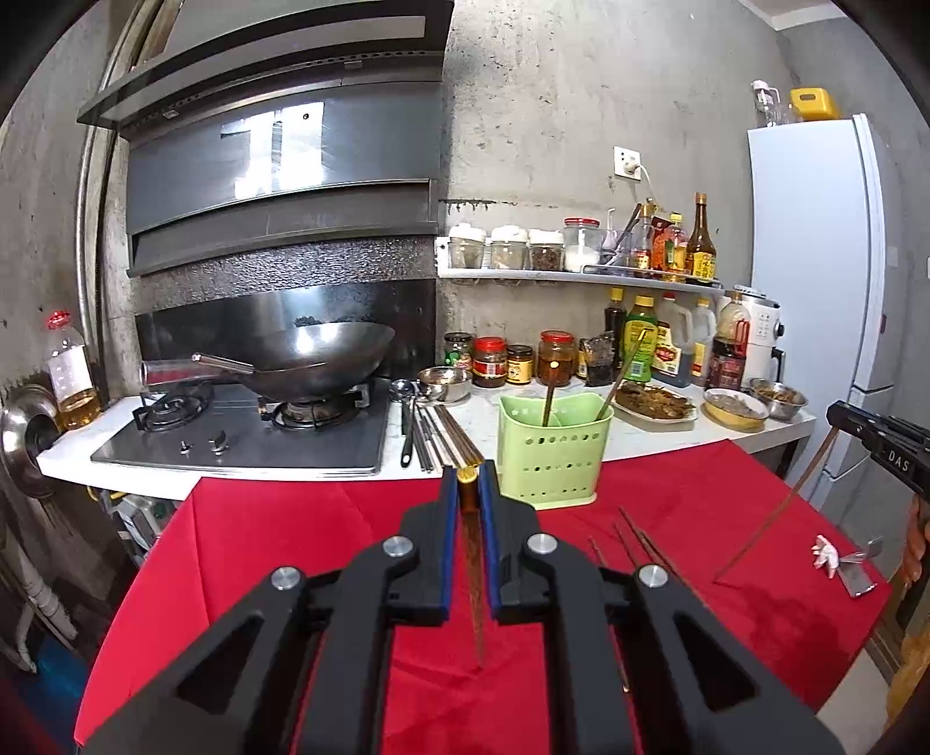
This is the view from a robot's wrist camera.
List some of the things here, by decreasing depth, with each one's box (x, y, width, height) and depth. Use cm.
glass jar: [506, 344, 29, 41]; 88.8 cm
green bottle: [623, 296, 34, 87]; 88.1 cm
glass jar: [472, 336, 35, 52]; 86.4 cm
glass jar: [536, 330, 41, 57]; 85.6 cm
glass jar: [443, 332, 30, 39]; 85.3 cm
metal bowl: [417, 366, 55, 37]; 77.4 cm
black wok: [192, 322, 203, 80]; 77.1 cm
brown glass bottle: [685, 193, 32, 86]; 76.5 cm
glass jar: [528, 229, 36, 43]; 75.0 cm
glass jar: [562, 217, 44, 55]; 74.9 cm
glass jar: [490, 225, 38, 45]; 73.2 cm
glass jar: [449, 224, 37, 45]; 72.3 cm
plate of food: [613, 382, 85, 43]; 70.3 cm
black gas stove: [91, 378, 298, 99]; 62.6 cm
green plastic basket: [496, 393, 117, 117]; 43.3 cm

